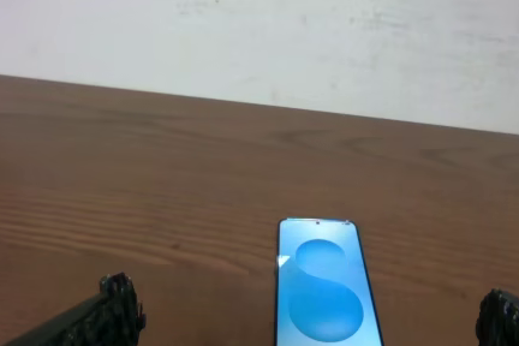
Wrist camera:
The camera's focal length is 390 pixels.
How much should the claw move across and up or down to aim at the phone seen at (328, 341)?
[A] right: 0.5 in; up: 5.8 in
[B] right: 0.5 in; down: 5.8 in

B

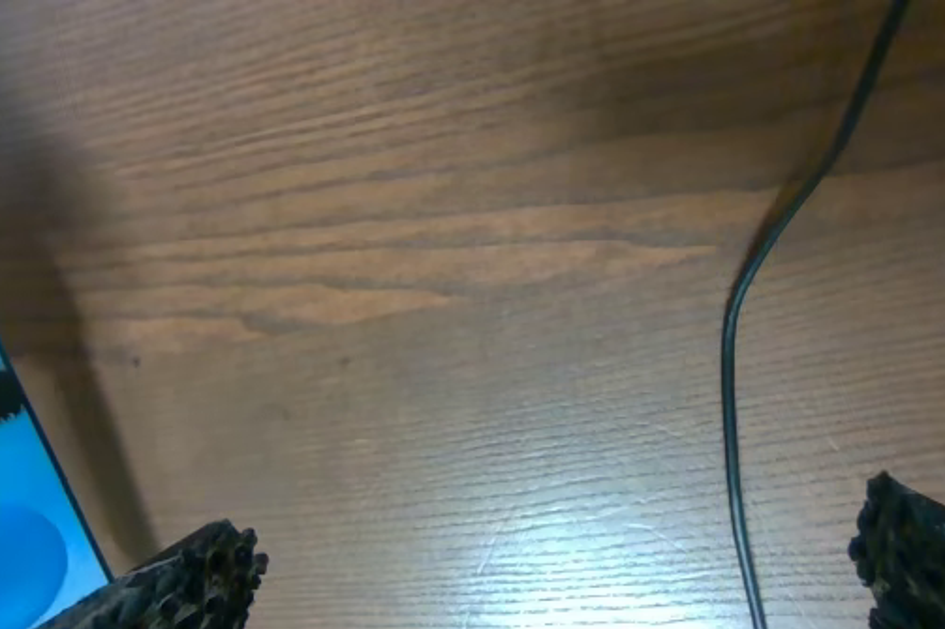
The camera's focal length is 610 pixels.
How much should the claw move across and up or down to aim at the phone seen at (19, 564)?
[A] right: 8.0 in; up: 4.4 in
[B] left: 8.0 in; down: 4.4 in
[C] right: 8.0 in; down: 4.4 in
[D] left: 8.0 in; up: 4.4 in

B

